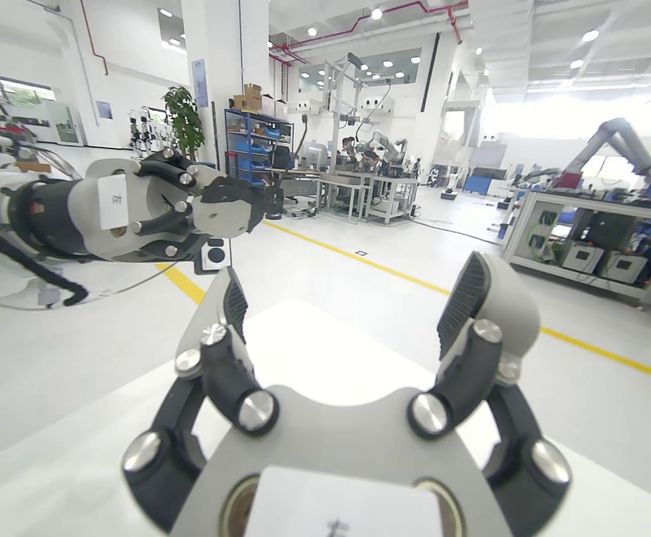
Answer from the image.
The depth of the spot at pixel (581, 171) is 2.46m.
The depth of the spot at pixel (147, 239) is 0.16m.
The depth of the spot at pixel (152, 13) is 4.59m.
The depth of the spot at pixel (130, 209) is 0.15m.
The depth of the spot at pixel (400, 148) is 4.05m.
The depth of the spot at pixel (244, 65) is 4.19m.
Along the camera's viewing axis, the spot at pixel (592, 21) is 3.94m out.
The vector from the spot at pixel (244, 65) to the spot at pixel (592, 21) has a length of 6.27m.
